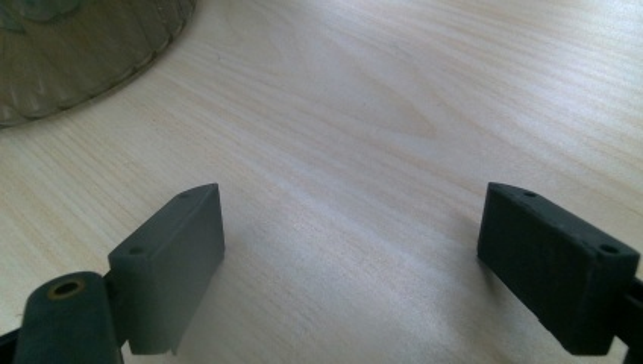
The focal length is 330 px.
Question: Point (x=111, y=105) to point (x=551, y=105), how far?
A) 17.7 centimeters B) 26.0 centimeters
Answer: A) 17.7 centimeters

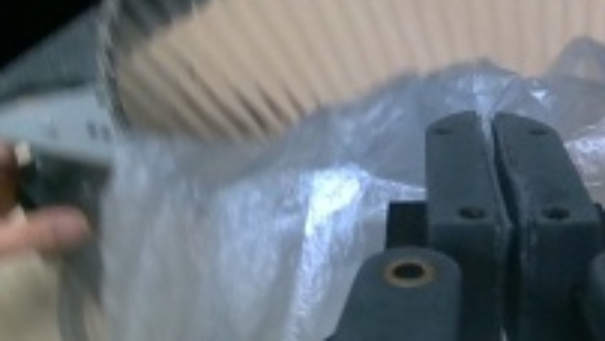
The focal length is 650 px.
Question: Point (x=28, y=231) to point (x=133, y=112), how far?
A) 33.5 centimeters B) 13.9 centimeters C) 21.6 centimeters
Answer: C) 21.6 centimeters

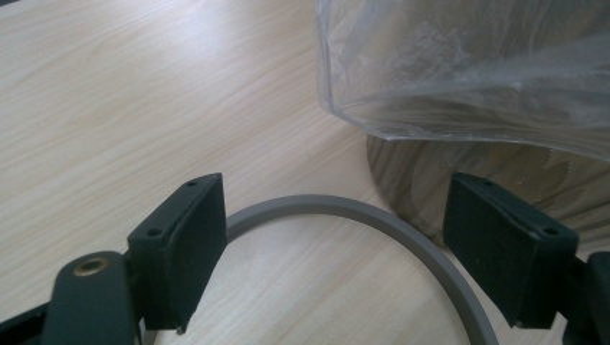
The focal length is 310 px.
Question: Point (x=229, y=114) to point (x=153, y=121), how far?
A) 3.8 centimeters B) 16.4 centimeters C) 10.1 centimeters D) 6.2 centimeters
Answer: D) 6.2 centimeters

